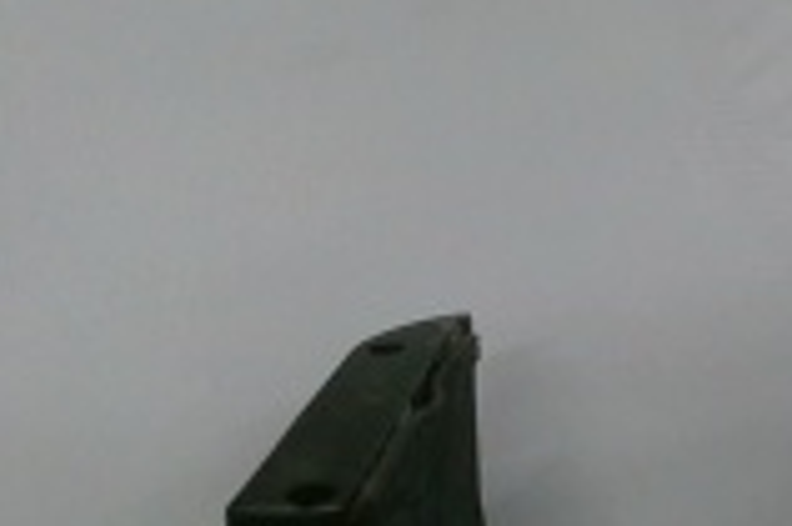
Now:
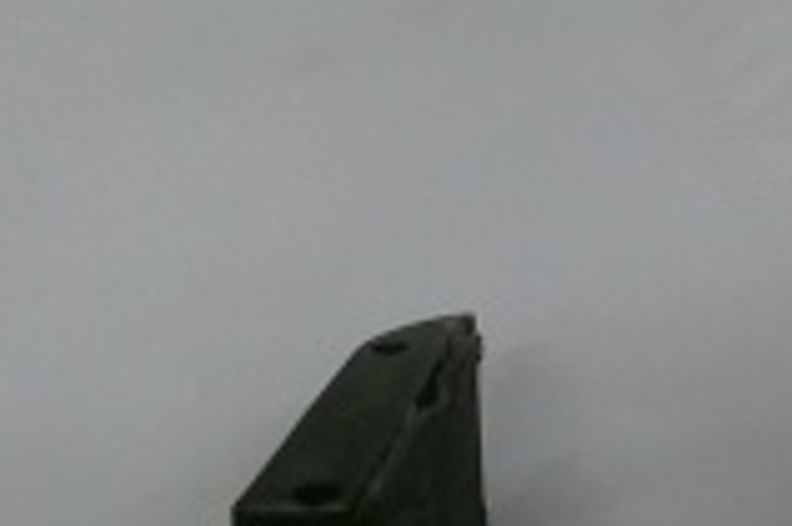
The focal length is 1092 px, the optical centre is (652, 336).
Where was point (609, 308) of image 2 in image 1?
[613, 306]
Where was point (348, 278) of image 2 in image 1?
[353, 274]
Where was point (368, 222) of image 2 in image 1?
[374, 219]
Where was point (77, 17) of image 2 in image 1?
[87, 15]
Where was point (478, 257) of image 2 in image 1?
[483, 255]
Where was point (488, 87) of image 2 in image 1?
[495, 86]
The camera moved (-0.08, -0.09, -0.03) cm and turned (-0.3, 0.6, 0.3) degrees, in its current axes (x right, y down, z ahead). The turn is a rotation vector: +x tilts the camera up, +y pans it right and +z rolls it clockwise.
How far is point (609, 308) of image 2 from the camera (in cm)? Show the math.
Same point in image 1: (613, 306)
Lens distortion: small
Corrected for the turn = (613, 306) rotated by (0.3, -0.6, -0.3) degrees = (601, 300)
Shift in x = 601 - 609 = -8 px, too small to triangulate
Estimated depth ≈ 12.9 cm
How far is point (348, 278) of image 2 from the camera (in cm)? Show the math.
Same point in image 1: (353, 274)
Lens distortion: small
Corrected for the turn = (353, 274) rotated by (0.3, -0.6, -0.3) degrees = (340, 270)
Shift in x = 340 - 348 = -8 px, too small to triangulate
Estimated depth ≈ 13.2 cm
